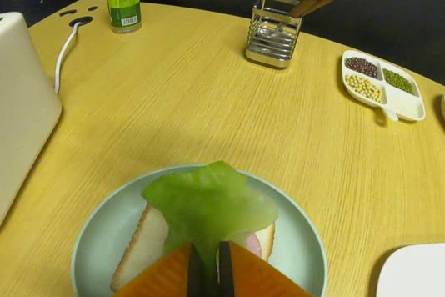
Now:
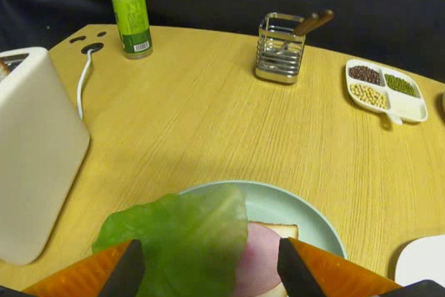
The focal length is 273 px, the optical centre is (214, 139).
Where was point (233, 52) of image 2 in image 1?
[225, 32]
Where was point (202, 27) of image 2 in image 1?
[197, 7]
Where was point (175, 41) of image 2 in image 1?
[166, 18]
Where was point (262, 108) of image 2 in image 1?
[249, 91]
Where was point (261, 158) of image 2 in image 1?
[241, 143]
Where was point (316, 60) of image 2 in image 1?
[311, 47]
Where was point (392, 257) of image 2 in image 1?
[377, 264]
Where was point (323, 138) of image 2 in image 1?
[312, 127]
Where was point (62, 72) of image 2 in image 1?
[40, 40]
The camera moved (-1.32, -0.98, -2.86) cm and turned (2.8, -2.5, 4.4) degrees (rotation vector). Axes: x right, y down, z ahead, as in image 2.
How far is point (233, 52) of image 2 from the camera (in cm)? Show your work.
Match in image 1: (225, 32)
Lens distortion: too large to triangulate
Depth ≈ 54.6 cm
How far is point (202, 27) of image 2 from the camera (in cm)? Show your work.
Match in image 1: (197, 7)
Lens distortion: too large to triangulate
Depth ≈ 65.4 cm
